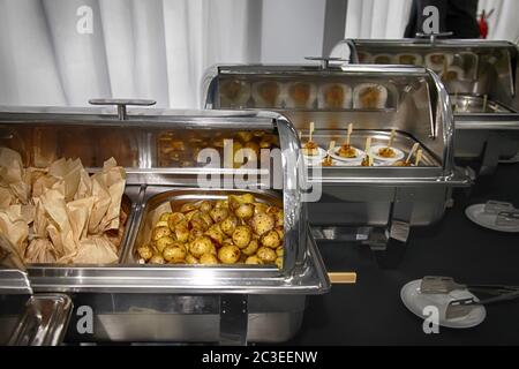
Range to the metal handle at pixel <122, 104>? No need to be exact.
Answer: 144 centimetres or so.
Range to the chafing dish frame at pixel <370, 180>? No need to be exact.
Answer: 171 centimetres or so.
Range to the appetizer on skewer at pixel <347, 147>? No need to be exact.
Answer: 197 centimetres or so.
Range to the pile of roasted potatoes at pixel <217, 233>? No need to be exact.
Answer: 149 centimetres or so.
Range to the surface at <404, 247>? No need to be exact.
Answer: 172 centimetres or so.
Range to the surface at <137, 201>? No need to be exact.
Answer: 159 centimetres or so.
